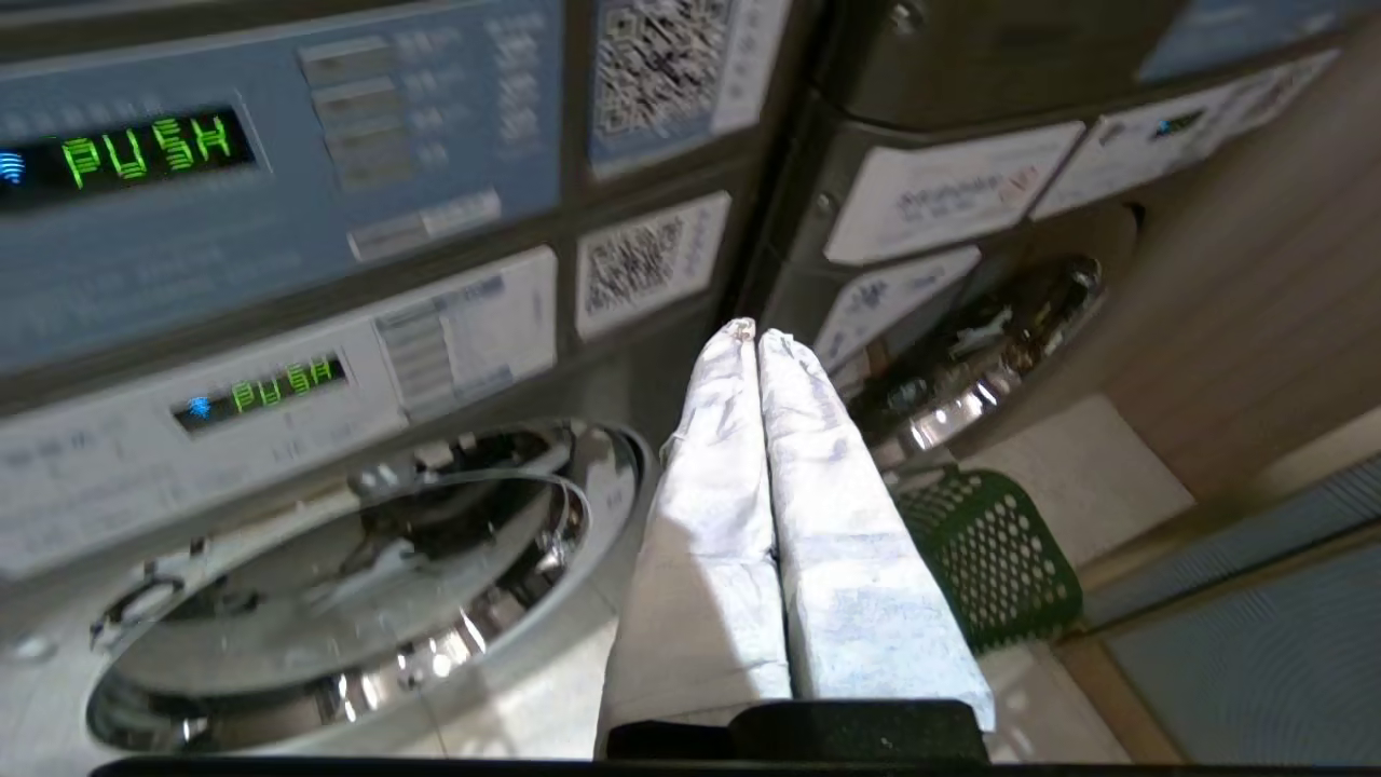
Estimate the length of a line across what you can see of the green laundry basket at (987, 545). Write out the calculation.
Actual size ~ 27.9 cm
Edges: (947, 468), (1037, 638)
Size in the image = sqrt((1037 - 947)**2 + (638 - 468)**2) = 192 px
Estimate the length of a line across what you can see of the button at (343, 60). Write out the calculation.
Actual size ~ 3.0 cm
Edges: (302, 68), (394, 52)
Size in the image = sqrt((394 - 302)**2 + (68 - 52)**2) = 93 px
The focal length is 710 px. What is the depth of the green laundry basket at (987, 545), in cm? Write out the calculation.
Depth = focal length * actual size / size in the image = 710 * 27.9 / 192 = 103.2 cm
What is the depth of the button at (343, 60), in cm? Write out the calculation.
Depth = focal length * actual size / size in the image = 710 * 3.0 / 93 = 22.9 cm
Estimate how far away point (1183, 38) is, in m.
0.53
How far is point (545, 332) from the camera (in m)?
0.42
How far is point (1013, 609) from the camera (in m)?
1.08
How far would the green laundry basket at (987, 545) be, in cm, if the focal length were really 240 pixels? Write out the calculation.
Depth = focal length * actual size / size in the image = 240 * 27.9 / 192 = 34.9 cm
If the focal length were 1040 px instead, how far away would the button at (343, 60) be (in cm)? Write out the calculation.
Depth = focal length * actual size / size in the image = 1040 * 3.0 / 93 = 33.5 cm
